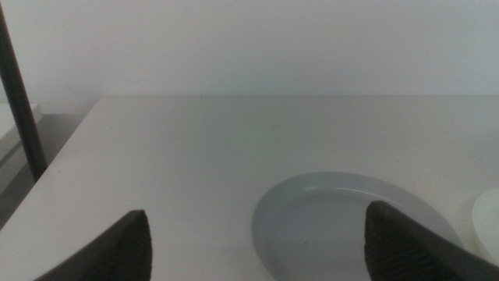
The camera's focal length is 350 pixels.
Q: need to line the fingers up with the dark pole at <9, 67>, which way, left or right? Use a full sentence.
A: In the photo, the dark pole at <9, 67> is found to the left of the gripper.
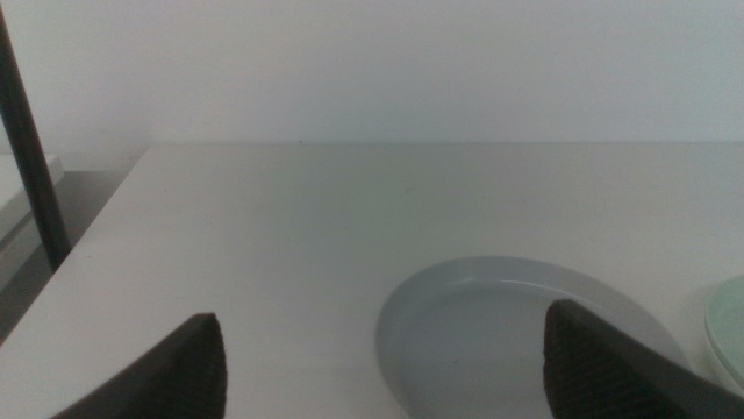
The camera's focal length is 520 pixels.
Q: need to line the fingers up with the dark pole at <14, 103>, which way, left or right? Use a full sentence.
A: In the photo, the dark pole at <14, 103> is found to the left of the gripper.
